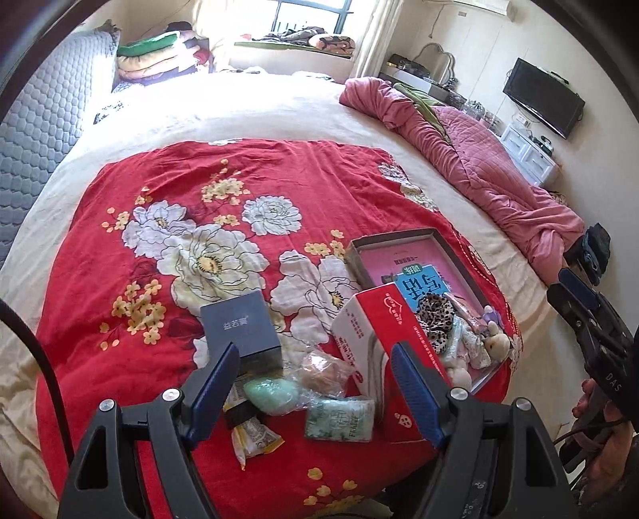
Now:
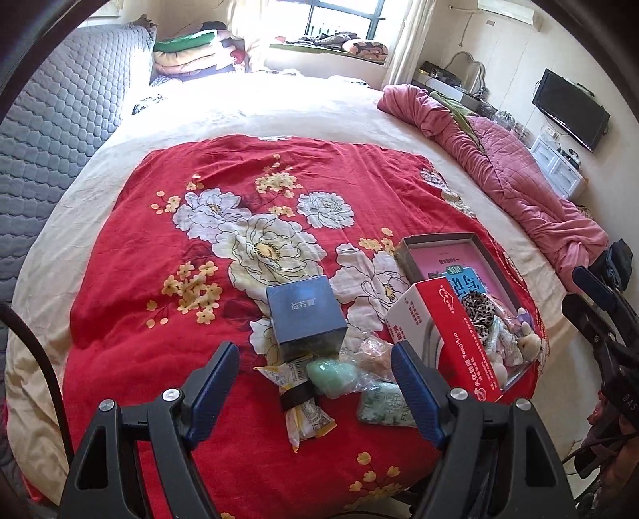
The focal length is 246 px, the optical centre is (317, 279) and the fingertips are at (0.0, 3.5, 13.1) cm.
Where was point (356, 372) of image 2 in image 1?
[297, 390]
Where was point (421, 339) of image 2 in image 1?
[366, 353]
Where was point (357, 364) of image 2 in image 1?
[298, 381]
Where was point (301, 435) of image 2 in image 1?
[247, 453]
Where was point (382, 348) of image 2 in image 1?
[324, 364]
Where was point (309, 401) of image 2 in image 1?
[251, 420]
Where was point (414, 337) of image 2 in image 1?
[359, 351]
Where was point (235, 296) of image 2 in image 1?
[178, 314]
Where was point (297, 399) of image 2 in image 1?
[238, 419]
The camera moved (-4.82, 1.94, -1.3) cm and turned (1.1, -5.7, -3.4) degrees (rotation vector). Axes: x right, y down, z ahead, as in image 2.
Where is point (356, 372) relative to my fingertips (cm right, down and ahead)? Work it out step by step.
In image 1: (297, 390)
Lens distortion: too large to triangulate
Depth by eye ~ 24.2 cm
Right of the camera ~ 4.2 cm
Down from the camera ~ 9.8 cm
From the fingertips = (right, down, depth) - fingertips = (4.2, 9.8, 24.2) - (0.0, 3.5, 13.1) = (4.2, 6.3, 11.1) cm
Between the fingers? no
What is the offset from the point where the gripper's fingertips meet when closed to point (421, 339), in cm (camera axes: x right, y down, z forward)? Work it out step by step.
In image 1: (366, 353)
Lens distortion: too large to triangulate
Depth by eye ~ 25.9 cm
Right of the camera ~ 12.1 cm
Down from the camera ~ 6.9 cm
From the fingertips = (right, down, depth) - fingertips = (12.1, 6.9, 25.9) - (0.0, 3.5, 13.1) = (12.1, 3.4, 12.8) cm
Between the fingers? no
